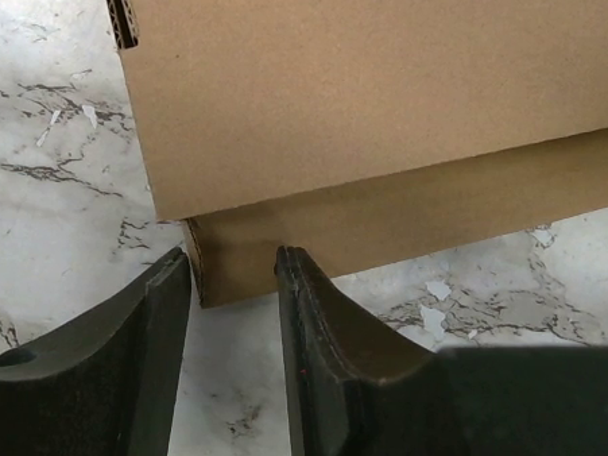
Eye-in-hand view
- How much distance separates the camera from the brown paper box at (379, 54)? Roughly is fine. Tell me briefly.
- 124 millimeters or so.
- Follow the gripper's pointing line: does it get within 30 millimeters of the brown paper box?
- no
